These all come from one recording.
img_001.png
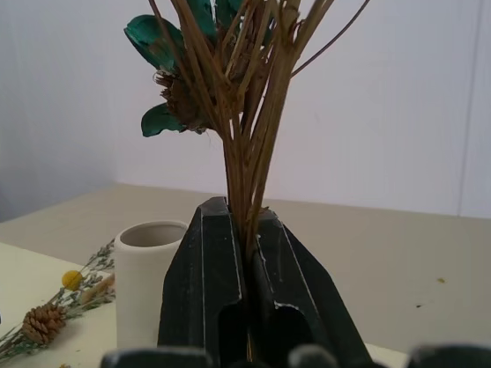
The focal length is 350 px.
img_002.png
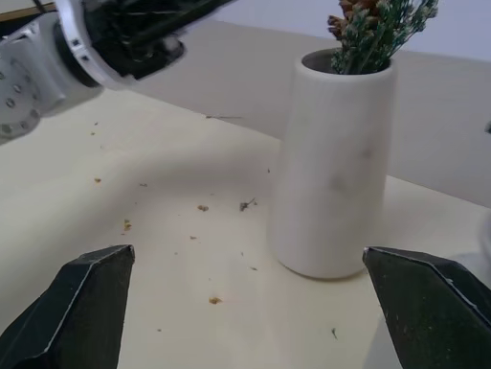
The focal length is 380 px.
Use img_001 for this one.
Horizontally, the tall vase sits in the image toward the left.
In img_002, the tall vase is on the right.
